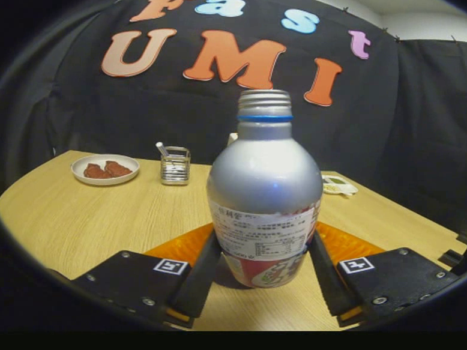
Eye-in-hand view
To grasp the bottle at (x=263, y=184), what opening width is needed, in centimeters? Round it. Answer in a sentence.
Measured across, the bottle at (x=263, y=184) comes to 6 centimeters.
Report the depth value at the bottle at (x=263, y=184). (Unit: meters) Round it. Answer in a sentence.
The distance from the camera to the bottle at (x=263, y=184) is 0.08 meters.
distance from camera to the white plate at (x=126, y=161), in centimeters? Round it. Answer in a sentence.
From the viewpoint of this photo, the white plate at (x=126, y=161) is 47 centimeters away.
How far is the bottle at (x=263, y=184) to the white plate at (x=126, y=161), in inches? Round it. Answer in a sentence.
The straight-line distance between the bottle at (x=263, y=184) and the white plate at (x=126, y=161) is 21 inches.
